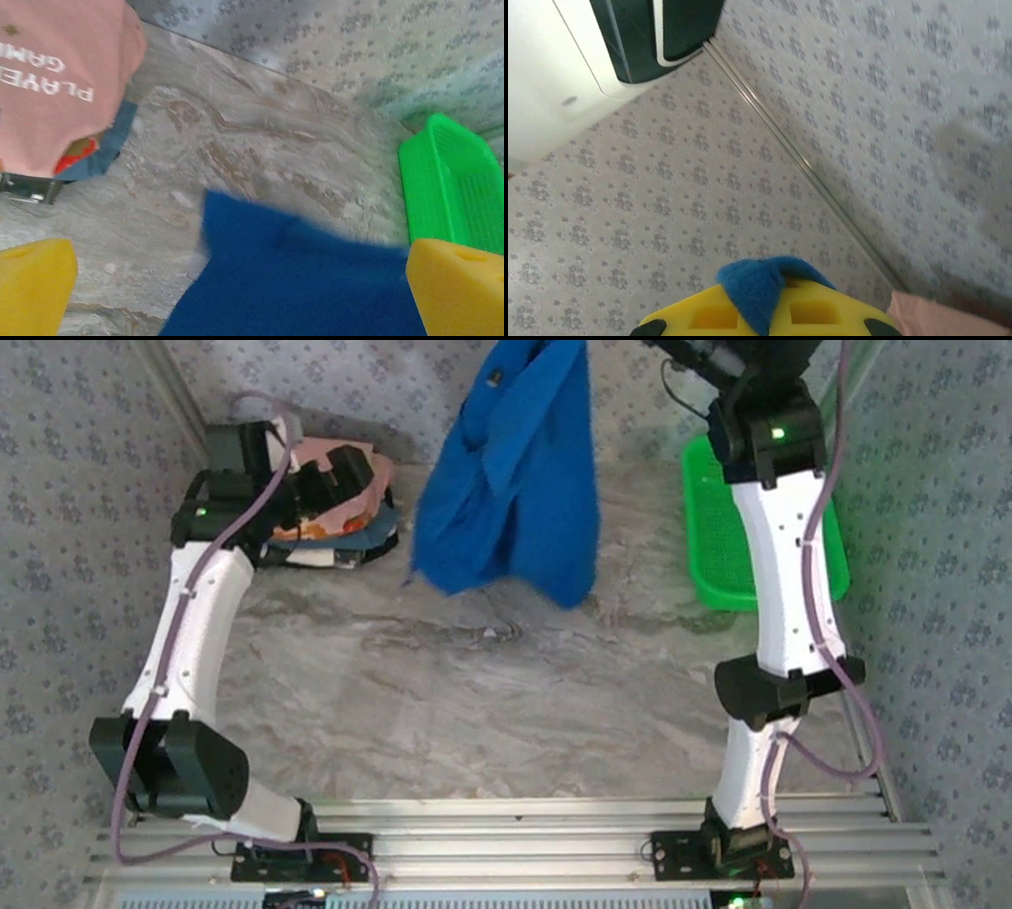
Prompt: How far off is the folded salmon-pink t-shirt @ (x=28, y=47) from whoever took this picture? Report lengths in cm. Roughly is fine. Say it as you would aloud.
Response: twenty-six centimetres

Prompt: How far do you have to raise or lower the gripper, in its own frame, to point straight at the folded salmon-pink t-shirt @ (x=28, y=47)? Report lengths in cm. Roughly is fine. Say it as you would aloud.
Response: two centimetres up

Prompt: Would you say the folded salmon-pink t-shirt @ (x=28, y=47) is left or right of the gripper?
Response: left

